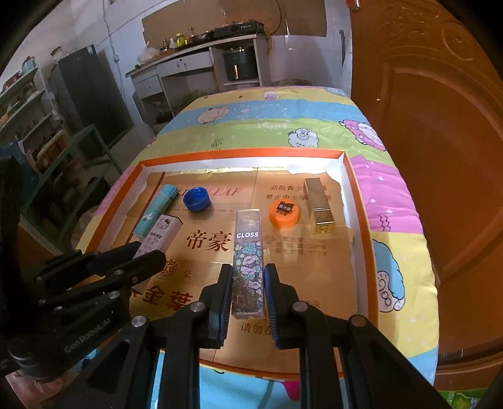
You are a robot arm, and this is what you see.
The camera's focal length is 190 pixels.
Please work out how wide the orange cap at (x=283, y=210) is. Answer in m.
0.030 m, roughly.

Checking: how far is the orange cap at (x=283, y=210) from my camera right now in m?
0.184 m from the camera.

